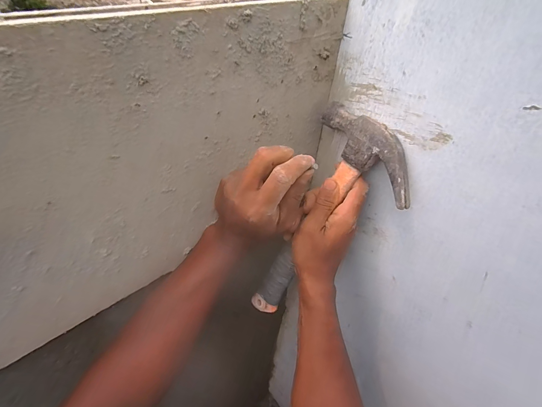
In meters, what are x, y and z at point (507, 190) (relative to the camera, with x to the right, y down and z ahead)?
(0.198, -0.011, 0.239)

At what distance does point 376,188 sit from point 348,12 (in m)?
0.187

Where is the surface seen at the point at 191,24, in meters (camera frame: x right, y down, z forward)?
(-0.055, -0.123, 0.197)

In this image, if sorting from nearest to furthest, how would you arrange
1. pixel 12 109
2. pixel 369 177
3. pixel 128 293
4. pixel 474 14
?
pixel 12 109, pixel 474 14, pixel 128 293, pixel 369 177

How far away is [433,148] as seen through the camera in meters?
0.274

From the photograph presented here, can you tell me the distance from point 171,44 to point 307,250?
0.226m

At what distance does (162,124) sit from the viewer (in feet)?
0.736

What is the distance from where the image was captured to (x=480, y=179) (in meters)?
0.252

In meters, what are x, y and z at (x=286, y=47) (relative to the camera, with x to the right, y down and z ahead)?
(0.014, -0.141, 0.259)

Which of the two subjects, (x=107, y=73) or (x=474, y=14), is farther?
(x=474, y=14)

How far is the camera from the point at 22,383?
11.54 inches

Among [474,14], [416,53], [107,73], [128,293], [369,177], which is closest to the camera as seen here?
[107,73]

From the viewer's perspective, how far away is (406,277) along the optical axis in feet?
1.204

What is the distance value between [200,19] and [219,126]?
8.6cm

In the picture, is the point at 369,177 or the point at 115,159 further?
the point at 369,177

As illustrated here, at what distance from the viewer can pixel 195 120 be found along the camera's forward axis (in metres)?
0.243

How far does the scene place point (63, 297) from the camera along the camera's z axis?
25.7 centimetres

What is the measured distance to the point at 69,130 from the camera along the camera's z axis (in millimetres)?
185

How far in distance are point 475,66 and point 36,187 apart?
33.1 centimetres

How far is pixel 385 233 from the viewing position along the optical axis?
36.1cm

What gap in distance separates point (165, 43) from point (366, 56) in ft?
0.642

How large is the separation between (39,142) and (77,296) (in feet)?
0.515
